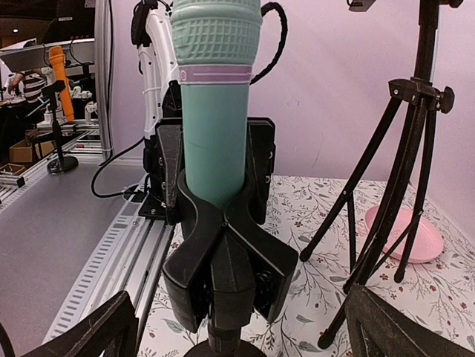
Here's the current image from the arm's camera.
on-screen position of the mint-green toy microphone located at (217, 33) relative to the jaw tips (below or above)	above
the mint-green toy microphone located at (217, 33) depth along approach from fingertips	4.6 centimetres
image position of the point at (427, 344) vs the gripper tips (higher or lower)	lower
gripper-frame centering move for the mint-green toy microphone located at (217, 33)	1.0 centimetres left and 10.1 centimetres up
